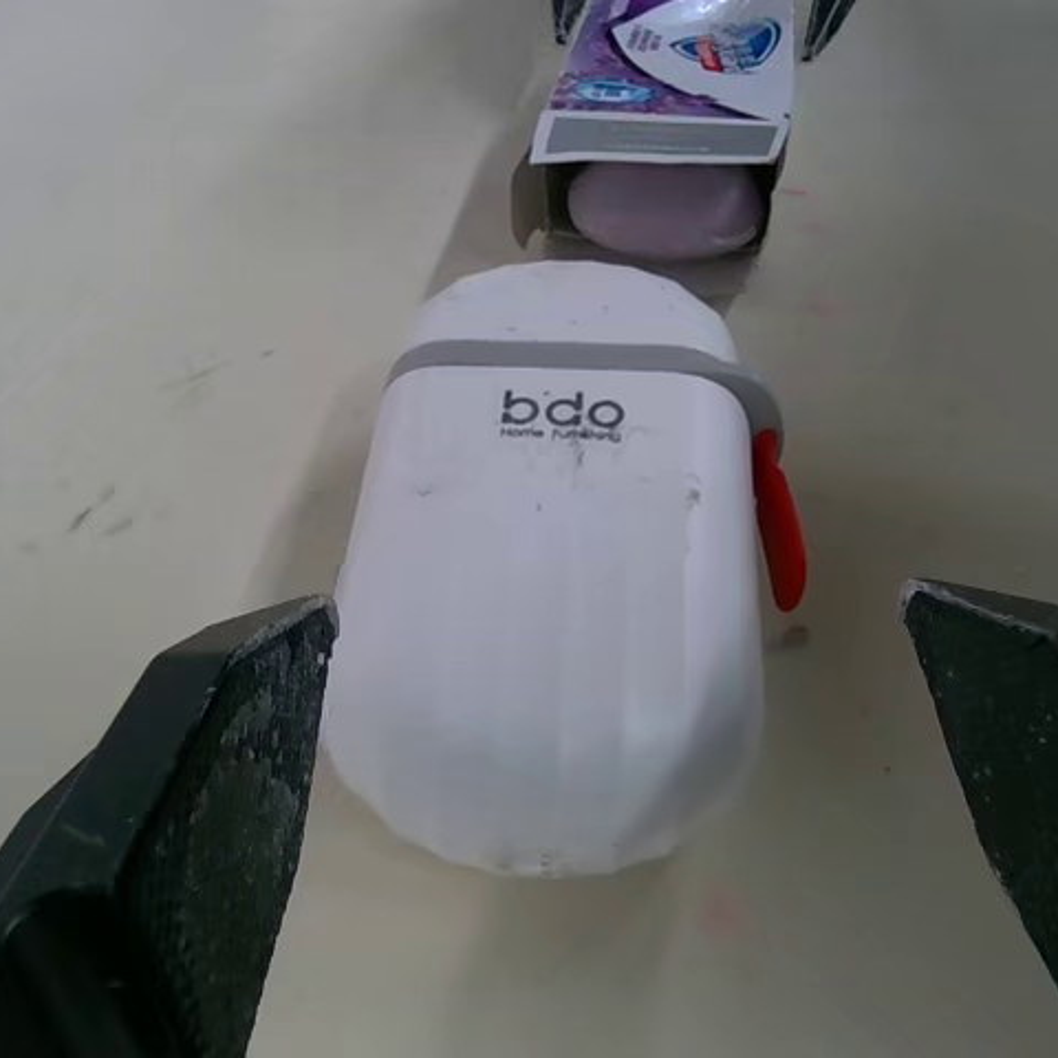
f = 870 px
the lilac soap bar width (real):
2.2 cm.
longest side of the lilac soap bar:
4.8 cm.
